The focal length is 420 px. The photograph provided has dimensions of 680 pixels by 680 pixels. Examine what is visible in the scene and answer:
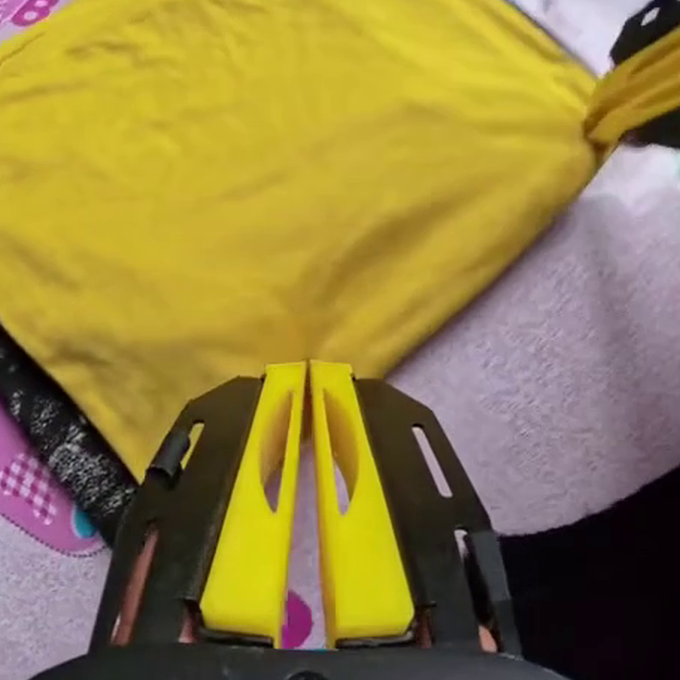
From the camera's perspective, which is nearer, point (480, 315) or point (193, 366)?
point (193, 366)

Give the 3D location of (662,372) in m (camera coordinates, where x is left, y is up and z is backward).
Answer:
(-0.231, -0.018, -0.251)

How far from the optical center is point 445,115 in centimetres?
22.2

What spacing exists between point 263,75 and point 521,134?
0.16 meters

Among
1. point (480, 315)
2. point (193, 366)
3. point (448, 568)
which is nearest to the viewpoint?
point (448, 568)

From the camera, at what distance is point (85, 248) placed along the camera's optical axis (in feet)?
0.63

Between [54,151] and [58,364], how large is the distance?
5.11 inches

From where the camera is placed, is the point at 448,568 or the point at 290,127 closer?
the point at 448,568

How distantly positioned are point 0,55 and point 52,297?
0.23 meters

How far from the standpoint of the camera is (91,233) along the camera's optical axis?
0.19 m

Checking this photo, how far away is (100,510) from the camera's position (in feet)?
0.65

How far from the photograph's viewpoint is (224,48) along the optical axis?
22.8 centimetres

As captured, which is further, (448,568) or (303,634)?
(303,634)

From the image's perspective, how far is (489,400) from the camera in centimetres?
23.8

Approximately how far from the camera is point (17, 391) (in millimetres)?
201

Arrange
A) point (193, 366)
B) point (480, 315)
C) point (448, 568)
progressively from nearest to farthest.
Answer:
point (448, 568)
point (193, 366)
point (480, 315)

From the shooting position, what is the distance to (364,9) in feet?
0.78

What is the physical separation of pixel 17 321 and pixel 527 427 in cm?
30.4

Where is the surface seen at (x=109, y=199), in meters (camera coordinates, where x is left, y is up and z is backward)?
(0.123, 0.079, -0.199)

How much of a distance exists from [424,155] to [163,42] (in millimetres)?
189

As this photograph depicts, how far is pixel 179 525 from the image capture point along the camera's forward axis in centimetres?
7.0

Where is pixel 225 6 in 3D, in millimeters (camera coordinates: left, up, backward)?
(71, 232, -232)

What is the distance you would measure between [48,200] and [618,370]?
36.6 cm
